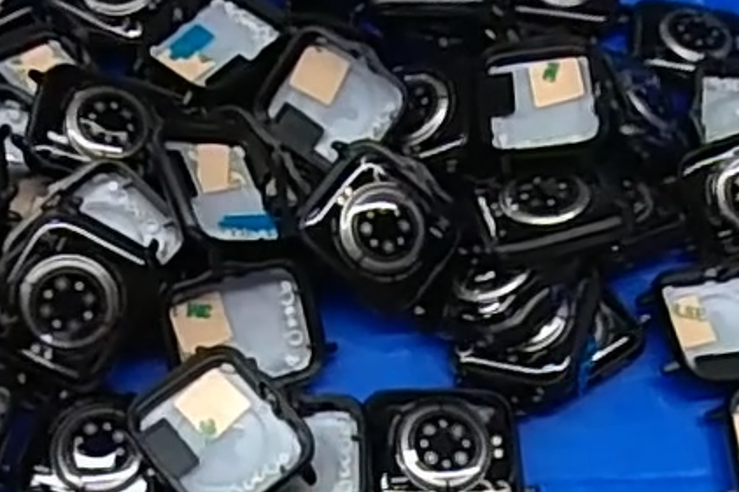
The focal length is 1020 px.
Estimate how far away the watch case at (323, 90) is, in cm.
31.2
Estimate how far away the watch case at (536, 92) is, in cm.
30.5
